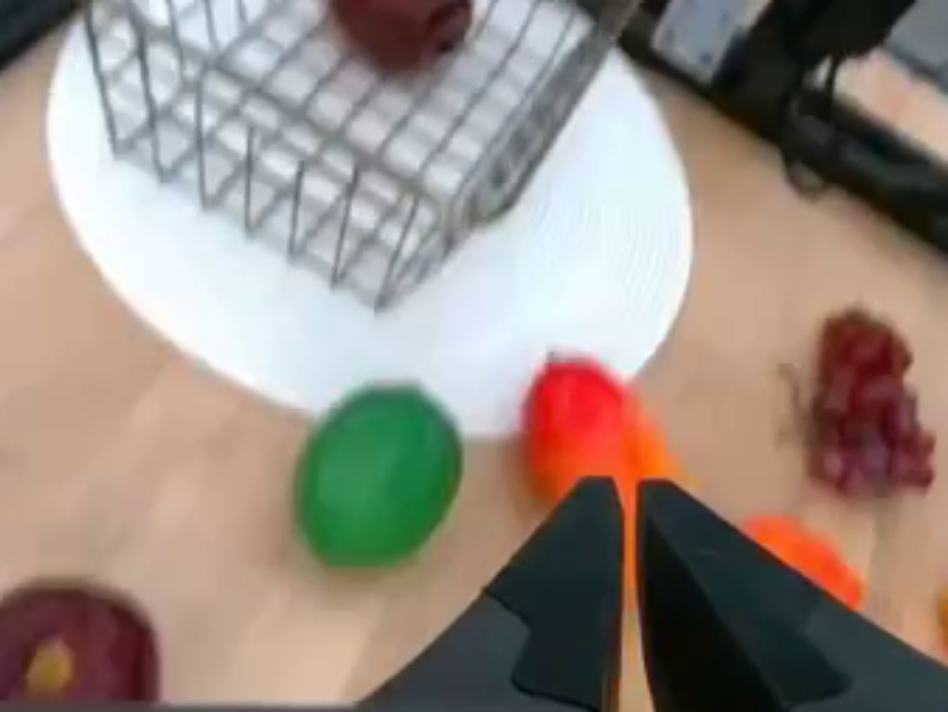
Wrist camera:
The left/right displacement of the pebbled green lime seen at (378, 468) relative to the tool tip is 7.7 centimeters left.
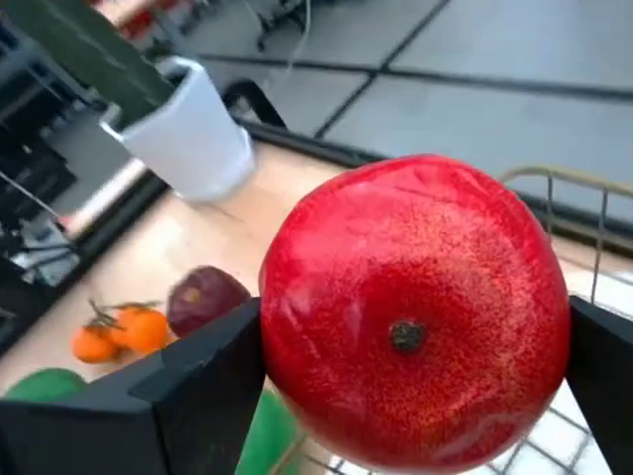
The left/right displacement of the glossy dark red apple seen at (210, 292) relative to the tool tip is 14.1 centimeters left.
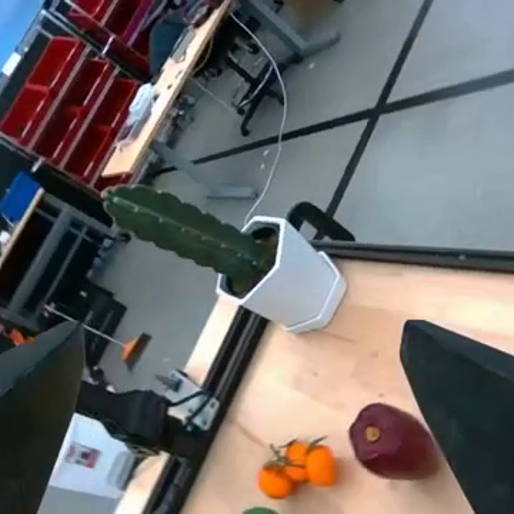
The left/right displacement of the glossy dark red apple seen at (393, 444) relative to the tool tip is 16.7 centimeters right.
